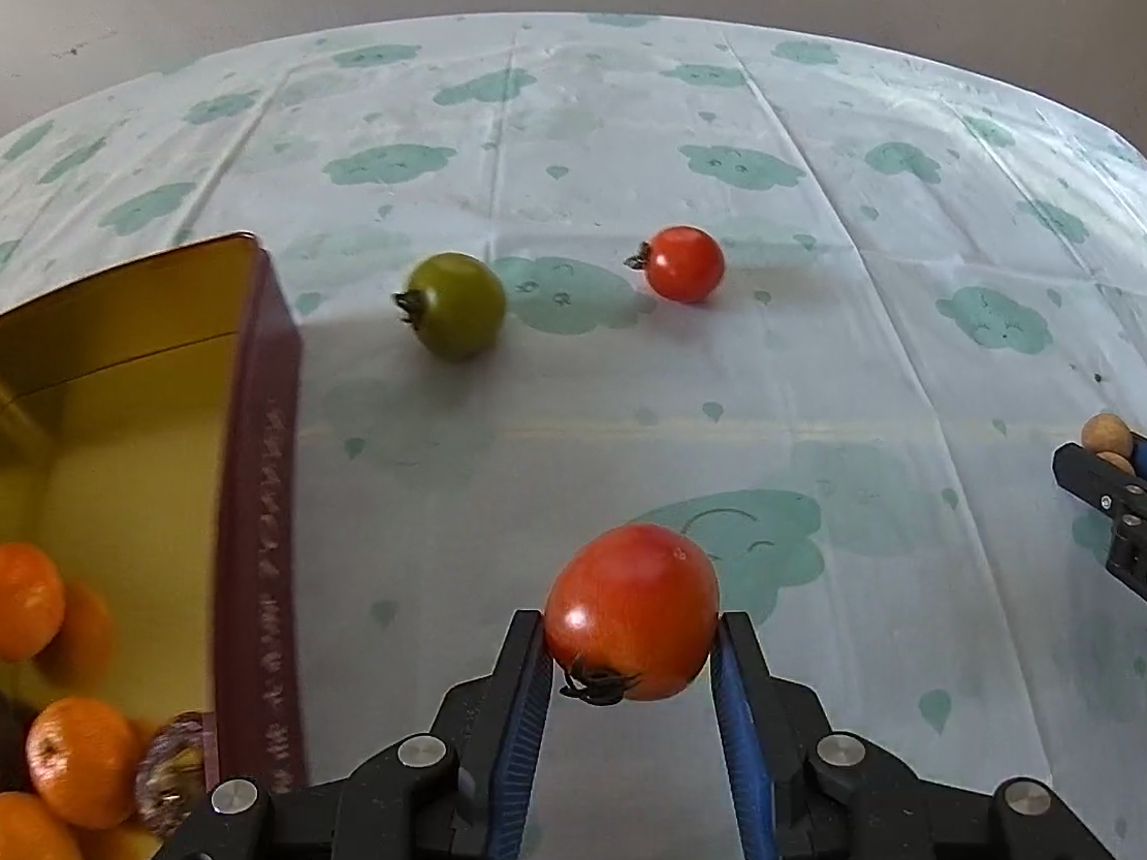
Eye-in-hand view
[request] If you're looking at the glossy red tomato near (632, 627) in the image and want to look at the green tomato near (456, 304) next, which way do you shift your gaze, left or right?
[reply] Left.
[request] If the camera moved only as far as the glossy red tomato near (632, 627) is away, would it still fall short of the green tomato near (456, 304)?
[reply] Yes.
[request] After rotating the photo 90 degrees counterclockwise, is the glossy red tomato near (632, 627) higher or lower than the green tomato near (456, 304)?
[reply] Higher.
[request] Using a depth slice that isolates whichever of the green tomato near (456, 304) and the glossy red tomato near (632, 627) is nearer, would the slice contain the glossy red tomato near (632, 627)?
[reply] Yes.
